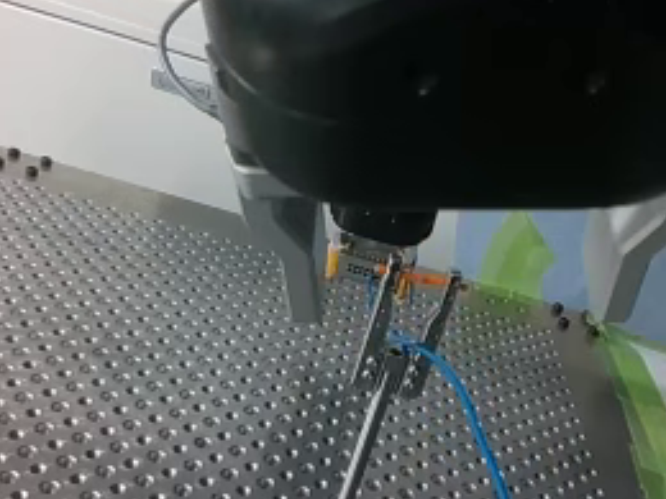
**Question:** Find the distance between the point at x=267, y=326 and the camera.
**Answer:** 22.7 inches

**Question:** how far away is the point at x=142, y=354 from the camera in this shot
**Answer:** 19.9 inches

**Question:** Measure the straight-line distance from the point at x=649, y=433 to the point at x=267, y=326.
**Answer:** 11.9 inches

**Question:** camera to the point at x=649, y=433 longer than camera to the point at x=8, y=8?
**Answer:** no

**Question:** Can you tell how far the point at x=654, y=408 is from the camera?
**Answer:** 24.2 inches

**Question:** Is the point at x=511, y=492 in excess of 9 inches from the lens?
**Answer:** yes

**Question:** The point at x=8, y=8 is how far from the point at x=511, y=492?
**Answer:** 38.9 inches

**Question:** Taking depth into account, what's the distance between the point at x=654, y=408 and the point at x=142, y=354?
**Answer:** 15.9 inches

